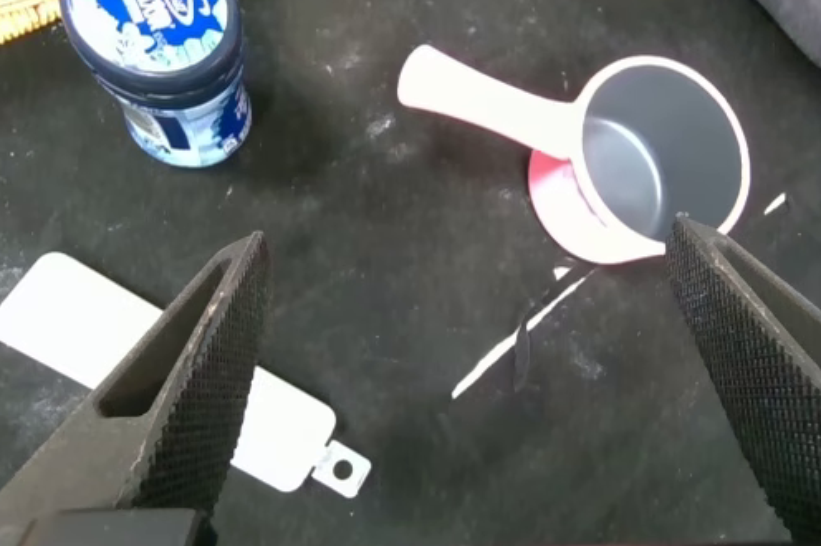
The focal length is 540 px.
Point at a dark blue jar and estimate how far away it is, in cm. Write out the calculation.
Location: (149, 14)
Edges: (91, 71), (242, 54)
Apparent size = sqrt((242 - 91)^2 + (71 - 54)^2) = 152 px
Actual size: about 4.2 cm
Depth = focal length * actual size / apparent size = 540 * 4.2 / 152 = 14.9 cm
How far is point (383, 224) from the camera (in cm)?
24.4
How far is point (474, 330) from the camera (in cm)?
24.8
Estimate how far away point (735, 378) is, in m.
0.094
